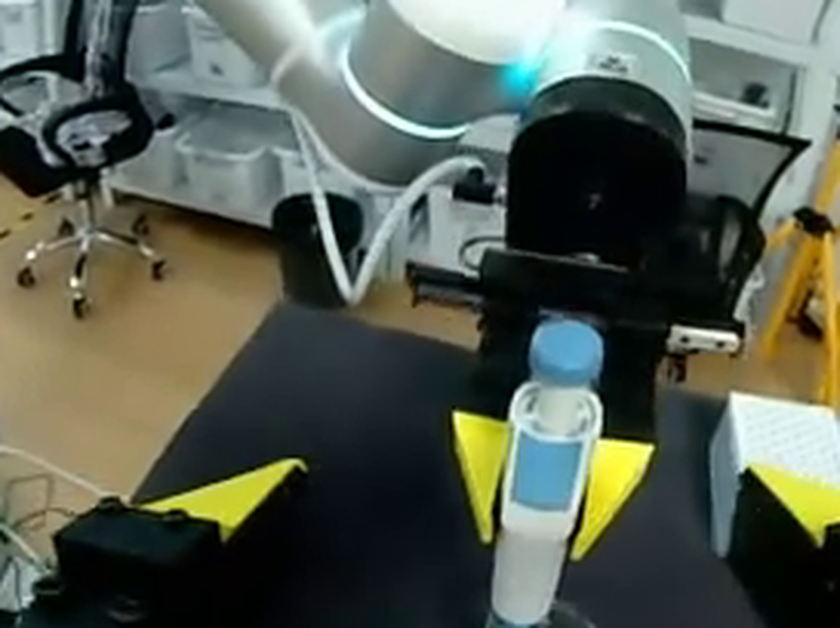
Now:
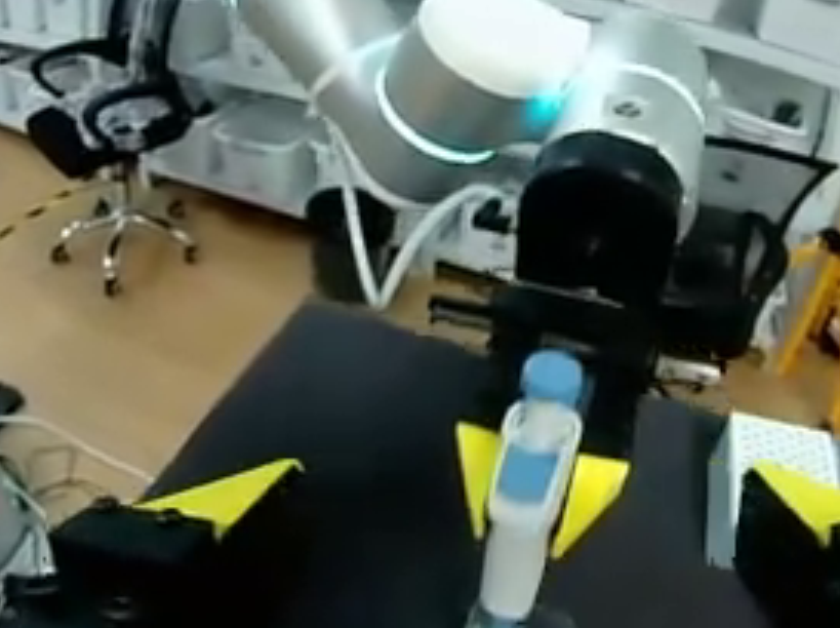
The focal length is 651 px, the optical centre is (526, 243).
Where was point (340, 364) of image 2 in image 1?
[319, 366]
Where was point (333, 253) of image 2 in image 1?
[302, 260]
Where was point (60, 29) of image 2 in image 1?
[16, 48]
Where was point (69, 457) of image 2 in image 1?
[46, 485]
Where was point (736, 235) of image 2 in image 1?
[711, 219]
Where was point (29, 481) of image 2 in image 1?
[7, 512]
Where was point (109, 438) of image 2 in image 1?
[85, 463]
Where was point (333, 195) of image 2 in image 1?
[301, 200]
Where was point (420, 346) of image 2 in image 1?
[399, 342]
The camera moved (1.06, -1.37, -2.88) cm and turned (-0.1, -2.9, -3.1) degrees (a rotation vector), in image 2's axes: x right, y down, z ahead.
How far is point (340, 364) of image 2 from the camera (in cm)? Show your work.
Same point in image 1: (319, 366)
Lens distortion: too large to triangulate
Estimated depth ~ 60.4 cm
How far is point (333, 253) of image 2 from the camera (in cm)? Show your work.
Same point in image 1: (302, 260)
Lens distortion: too large to triangulate
Estimated depth ~ 178.5 cm
